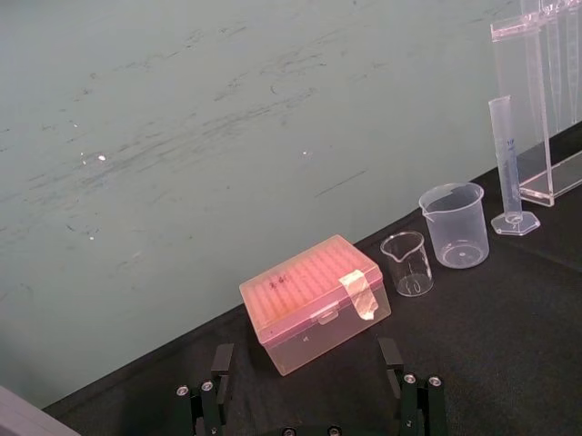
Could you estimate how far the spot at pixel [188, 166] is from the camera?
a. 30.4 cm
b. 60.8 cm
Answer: b
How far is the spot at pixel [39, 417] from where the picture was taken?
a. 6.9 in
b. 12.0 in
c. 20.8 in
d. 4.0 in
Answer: b
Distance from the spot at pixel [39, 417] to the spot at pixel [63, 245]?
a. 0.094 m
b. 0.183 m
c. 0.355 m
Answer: c
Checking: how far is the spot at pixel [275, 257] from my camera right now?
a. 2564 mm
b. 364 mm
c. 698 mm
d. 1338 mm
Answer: c
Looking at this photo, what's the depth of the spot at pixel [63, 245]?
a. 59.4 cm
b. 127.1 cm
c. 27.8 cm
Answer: a
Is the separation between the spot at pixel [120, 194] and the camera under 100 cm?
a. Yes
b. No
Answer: a
